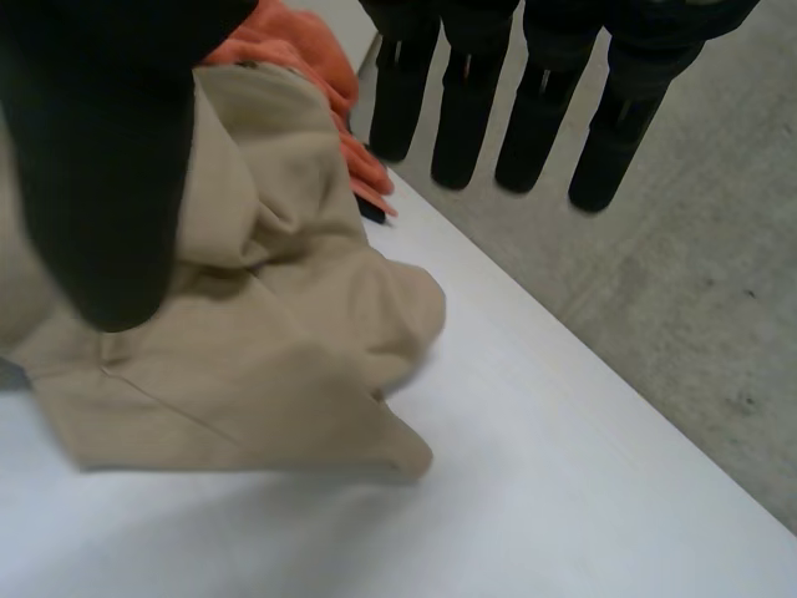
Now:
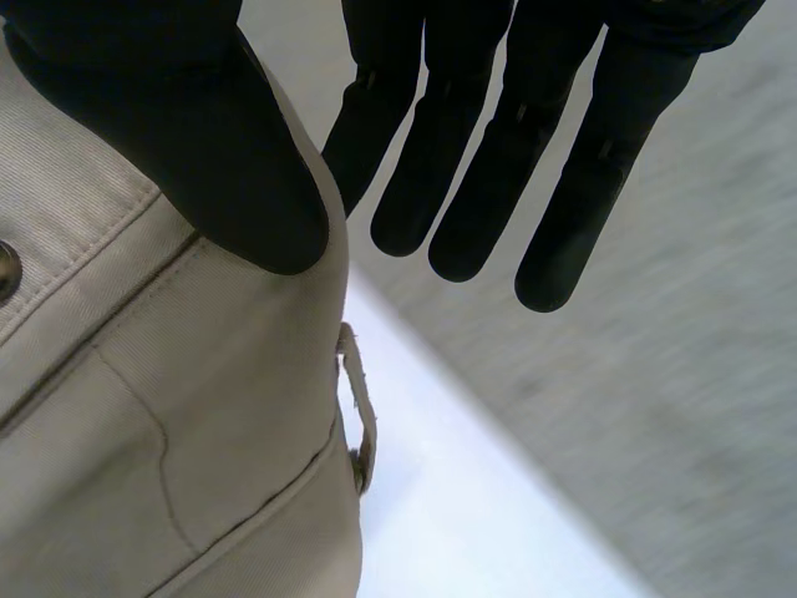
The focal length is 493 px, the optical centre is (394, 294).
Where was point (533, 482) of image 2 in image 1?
[756, 515]
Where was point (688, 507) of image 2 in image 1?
out of view
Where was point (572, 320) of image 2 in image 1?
[789, 333]
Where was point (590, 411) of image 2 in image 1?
out of view
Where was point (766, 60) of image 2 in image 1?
out of view
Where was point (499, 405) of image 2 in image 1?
[700, 428]
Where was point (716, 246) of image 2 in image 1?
out of view
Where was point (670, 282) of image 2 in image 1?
out of view
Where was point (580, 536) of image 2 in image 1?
out of view
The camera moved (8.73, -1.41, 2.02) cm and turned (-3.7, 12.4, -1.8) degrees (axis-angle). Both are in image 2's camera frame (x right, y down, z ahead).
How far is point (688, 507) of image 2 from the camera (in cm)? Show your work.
In image 1: out of view, so can't triangulate
Estimated depth ≈ 52.1 cm
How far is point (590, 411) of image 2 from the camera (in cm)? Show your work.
In image 1: out of view, so can't triangulate
Estimated depth ≈ 56.3 cm
